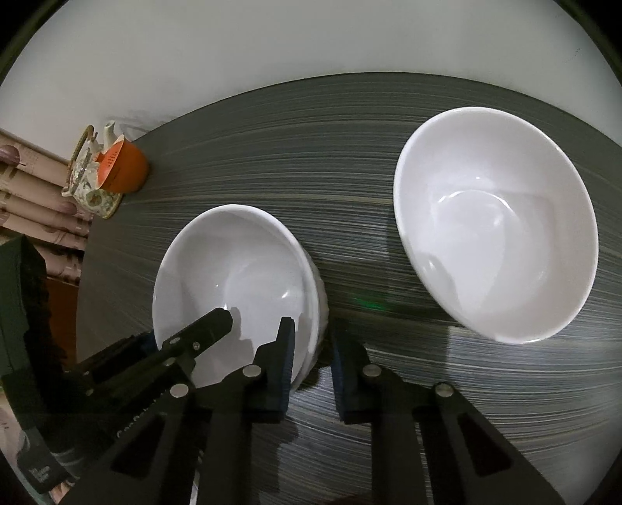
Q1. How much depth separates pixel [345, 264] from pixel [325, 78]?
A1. 1.7 inches

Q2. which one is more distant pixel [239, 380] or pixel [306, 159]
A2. pixel [306, 159]

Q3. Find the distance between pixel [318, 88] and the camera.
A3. 8.1 inches

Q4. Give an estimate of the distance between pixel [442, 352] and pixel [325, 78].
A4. 11.1 inches

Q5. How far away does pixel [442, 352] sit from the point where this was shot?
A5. 5.1 inches

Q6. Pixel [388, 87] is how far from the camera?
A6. 7.0 inches

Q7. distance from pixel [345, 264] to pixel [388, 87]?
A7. 7.2 inches

